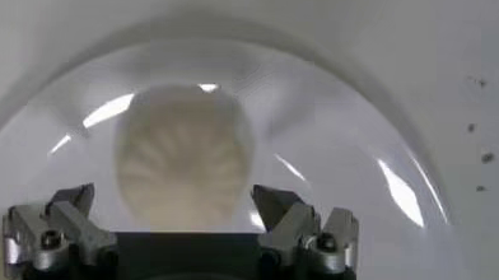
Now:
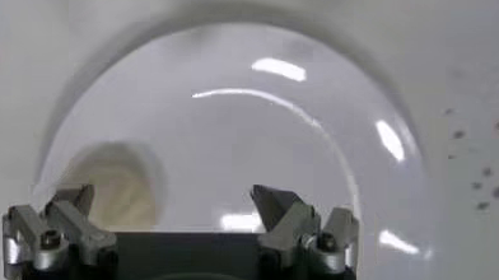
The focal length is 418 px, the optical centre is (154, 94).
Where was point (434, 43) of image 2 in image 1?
[442, 44]
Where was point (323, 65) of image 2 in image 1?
[300, 83]
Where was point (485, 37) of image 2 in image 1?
out of view
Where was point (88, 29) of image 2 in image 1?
[2, 62]
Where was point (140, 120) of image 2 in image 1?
[71, 171]
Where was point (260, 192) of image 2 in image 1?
on the gripper
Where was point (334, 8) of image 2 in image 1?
[308, 10]
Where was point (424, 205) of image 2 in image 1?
[452, 257]
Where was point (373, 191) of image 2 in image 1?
[382, 242]
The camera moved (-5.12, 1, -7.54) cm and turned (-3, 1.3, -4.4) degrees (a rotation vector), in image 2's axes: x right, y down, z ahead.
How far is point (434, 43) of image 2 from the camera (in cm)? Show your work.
Same point in image 1: (442, 44)
Lens distortion: small
With the camera's turn undone = (442, 44) rotated by (3, -1.3, 4.4) degrees = (434, 44)
Shift in y = 44 - 43 = 1 px, too small to triangulate
Estimated depth ~ 35.9 cm
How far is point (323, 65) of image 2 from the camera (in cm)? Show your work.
Same point in image 1: (300, 83)
Lens distortion: small
With the camera's turn undone = (300, 83) rotated by (3, -1.3, 4.4) degrees = (291, 72)
Shift in x = 291 - 323 = -32 px
Pixels from centre = 291 - 154 = 137 px
Depth = (focal length * move right - pixels from centre * move ahead) / shift = (418 * (-5.12) - 137 * (-7.54)) / (-32) = (-2140.16 - (-1032.98)) / (-32) = -1107.18 / (-32) = 34.6 cm
